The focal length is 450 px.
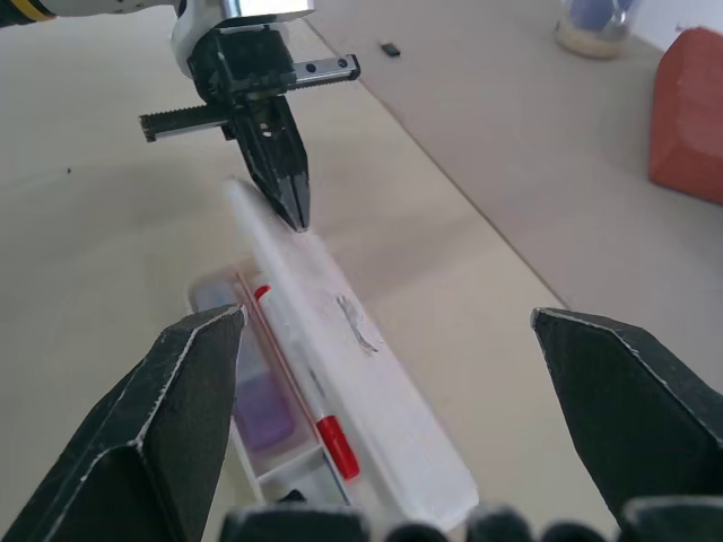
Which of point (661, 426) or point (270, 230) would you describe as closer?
point (661, 426)

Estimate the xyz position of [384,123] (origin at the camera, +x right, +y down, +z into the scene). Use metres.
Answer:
(0.027, -0.139, 0.419)

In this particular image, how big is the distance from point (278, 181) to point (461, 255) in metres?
0.15

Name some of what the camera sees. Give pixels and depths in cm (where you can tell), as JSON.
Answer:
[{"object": "red marker", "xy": [336, 444], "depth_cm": 22.7}, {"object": "lid", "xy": [362, 384]}]

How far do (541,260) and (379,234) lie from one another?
12.1cm

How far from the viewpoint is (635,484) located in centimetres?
7.0

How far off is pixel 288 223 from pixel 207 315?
172 millimetres

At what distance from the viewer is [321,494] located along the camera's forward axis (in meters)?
0.22

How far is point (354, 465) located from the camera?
222 millimetres

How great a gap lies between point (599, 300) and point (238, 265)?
0.25 meters

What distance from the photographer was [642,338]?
0.07m

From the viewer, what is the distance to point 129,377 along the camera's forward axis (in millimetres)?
67

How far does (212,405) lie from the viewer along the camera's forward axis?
0.08 metres

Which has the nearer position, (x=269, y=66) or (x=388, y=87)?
(x=269, y=66)

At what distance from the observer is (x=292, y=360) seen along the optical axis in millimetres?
253

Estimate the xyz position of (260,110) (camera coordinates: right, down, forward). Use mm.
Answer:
(-52, -88, 242)

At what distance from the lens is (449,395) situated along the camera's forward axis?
0.26 m

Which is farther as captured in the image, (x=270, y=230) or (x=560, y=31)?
(x=560, y=31)
